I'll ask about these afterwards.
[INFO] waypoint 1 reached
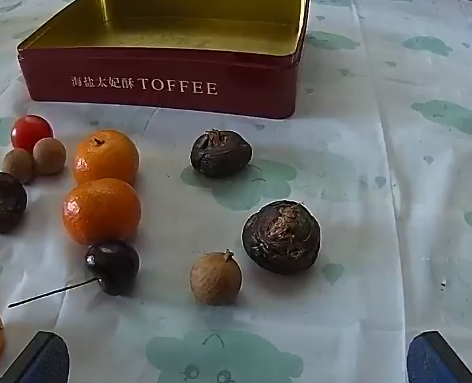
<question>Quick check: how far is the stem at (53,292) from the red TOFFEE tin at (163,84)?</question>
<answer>approximately 0.171 m</answer>
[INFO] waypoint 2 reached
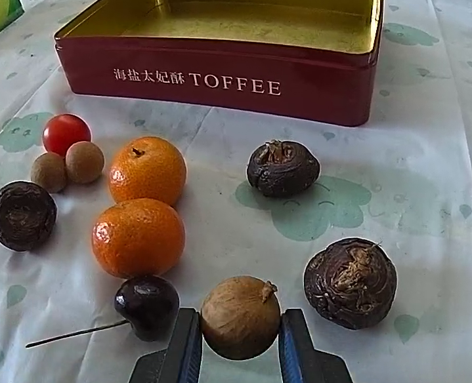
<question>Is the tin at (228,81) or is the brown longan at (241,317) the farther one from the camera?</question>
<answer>the tin</answer>
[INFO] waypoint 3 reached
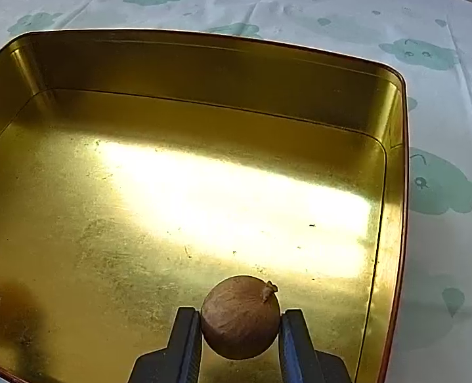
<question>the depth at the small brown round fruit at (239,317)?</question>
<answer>approximately 0.108 m</answer>
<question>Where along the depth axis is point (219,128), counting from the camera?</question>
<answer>approximately 0.224 m</answer>
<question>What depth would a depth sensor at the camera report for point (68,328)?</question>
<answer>approximately 0.156 m</answer>
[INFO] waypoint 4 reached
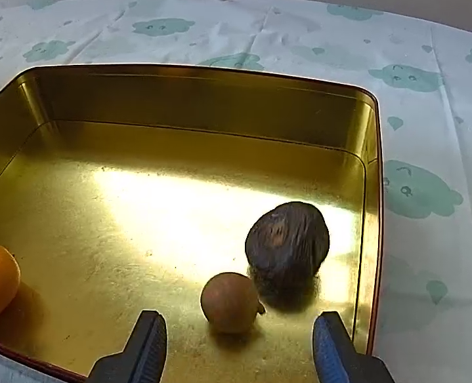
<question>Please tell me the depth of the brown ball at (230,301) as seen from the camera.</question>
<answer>approximately 0.160 m</answer>
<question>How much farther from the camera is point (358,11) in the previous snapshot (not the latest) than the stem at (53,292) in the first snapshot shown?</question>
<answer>0.134 m</answer>
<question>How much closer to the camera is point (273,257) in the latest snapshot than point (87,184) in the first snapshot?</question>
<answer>0.029 m</answer>
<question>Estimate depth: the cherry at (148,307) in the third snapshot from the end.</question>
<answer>approximately 0.154 m</answer>
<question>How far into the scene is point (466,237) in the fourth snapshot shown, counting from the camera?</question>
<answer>approximately 0.198 m</answer>
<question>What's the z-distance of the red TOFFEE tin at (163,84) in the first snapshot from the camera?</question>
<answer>approximately 0.289 m</answer>
